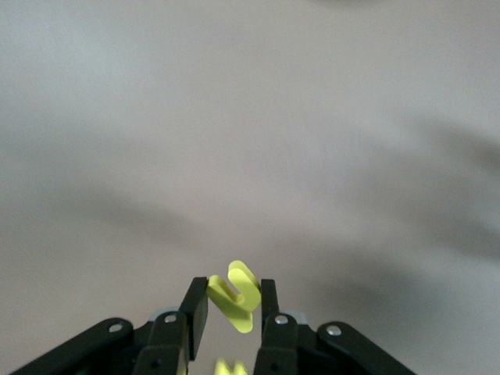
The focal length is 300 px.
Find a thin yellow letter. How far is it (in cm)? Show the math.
Position in the image: (234, 298)
Opposite edges: (221, 311), (257, 280)
Apparent size = sqrt((257 - 221)^2 + (311 - 280)^2) = 48 px
Physical size: about 2.5 cm
Distance from the camera = focal length * physical size / apparent size = 300 * 2.5 / 48 = 15.6 cm
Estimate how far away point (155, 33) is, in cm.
29.1
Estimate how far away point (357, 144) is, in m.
0.320
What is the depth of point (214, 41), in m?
0.296
